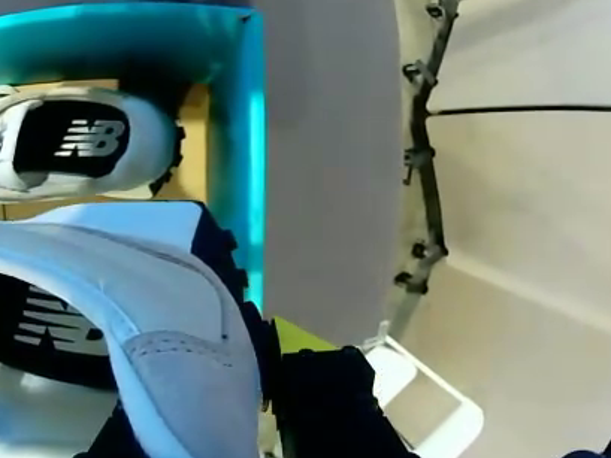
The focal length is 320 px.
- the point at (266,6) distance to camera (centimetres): 27.0
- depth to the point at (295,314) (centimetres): 36.5
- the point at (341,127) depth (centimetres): 33.8
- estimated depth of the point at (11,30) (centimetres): 8.8
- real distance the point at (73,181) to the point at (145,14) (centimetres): 11.5
